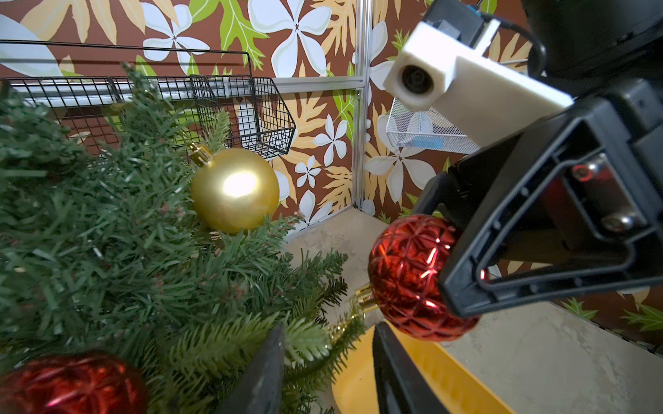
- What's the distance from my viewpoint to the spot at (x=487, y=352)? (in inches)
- roughly 15.5in
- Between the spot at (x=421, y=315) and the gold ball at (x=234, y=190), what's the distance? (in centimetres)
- roughly 11.7cm
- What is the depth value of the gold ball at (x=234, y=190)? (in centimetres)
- roughly 14.1cm
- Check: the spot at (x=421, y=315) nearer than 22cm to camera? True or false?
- true
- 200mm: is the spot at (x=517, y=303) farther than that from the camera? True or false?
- false
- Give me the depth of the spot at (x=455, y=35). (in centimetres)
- roughly 12.1cm
